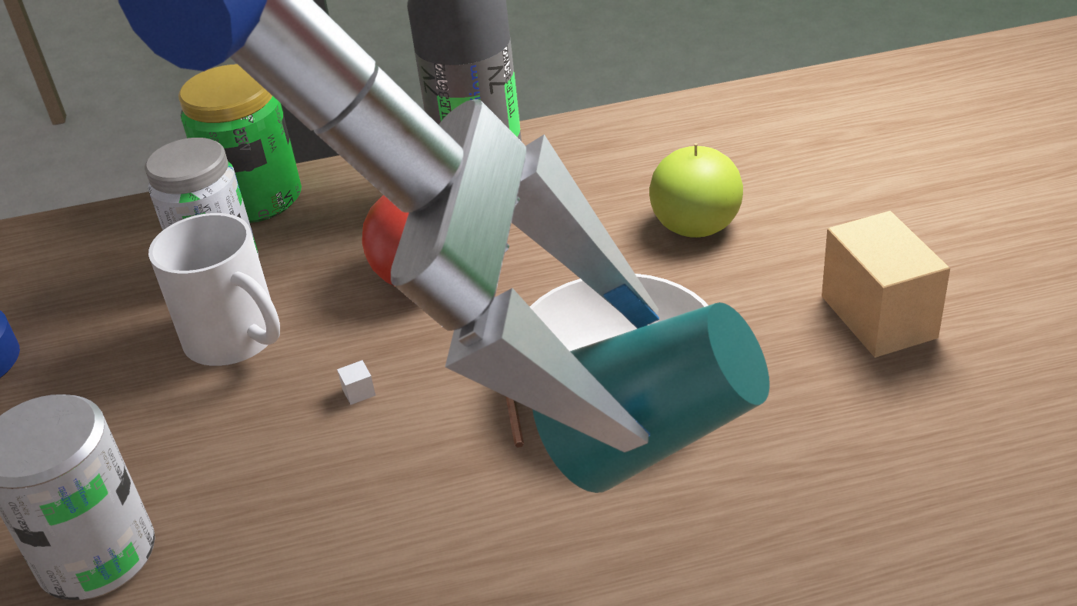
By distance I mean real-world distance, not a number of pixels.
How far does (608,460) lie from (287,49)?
0.27 metres

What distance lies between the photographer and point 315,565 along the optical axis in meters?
0.73

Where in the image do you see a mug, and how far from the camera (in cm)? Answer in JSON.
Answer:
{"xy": [217, 291], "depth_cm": 84.0}

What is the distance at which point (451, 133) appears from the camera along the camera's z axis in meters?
0.57

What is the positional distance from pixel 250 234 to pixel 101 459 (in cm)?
23.0

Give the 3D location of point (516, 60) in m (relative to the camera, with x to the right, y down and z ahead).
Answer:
(-0.057, -0.627, 3.047)

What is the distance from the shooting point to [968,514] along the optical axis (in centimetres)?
71.3

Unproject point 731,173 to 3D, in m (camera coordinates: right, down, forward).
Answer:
(0.151, -0.101, 0.919)

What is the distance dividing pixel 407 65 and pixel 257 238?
214.8 centimetres

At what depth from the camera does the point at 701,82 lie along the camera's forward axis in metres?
2.88

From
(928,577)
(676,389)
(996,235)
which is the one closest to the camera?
(676,389)

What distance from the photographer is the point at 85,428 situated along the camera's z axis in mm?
678

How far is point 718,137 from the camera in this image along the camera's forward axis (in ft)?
3.50

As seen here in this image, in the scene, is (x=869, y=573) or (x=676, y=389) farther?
(x=869, y=573)

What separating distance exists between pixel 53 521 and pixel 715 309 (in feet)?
1.29

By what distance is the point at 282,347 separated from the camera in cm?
89.0

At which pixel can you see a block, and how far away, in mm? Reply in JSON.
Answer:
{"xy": [356, 382], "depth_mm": 826}

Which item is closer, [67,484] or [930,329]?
[67,484]

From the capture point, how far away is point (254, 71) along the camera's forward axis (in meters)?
0.49
